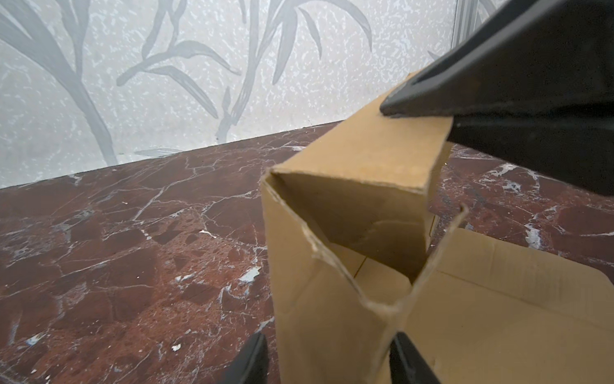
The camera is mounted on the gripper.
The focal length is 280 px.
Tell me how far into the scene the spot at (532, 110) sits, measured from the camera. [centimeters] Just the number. 6.2
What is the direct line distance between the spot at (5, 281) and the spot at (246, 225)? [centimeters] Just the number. 24.1
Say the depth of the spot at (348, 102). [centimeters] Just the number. 66.4
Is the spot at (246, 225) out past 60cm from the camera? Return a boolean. false
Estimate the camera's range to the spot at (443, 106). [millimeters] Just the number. 82
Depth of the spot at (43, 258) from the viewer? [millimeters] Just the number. 333
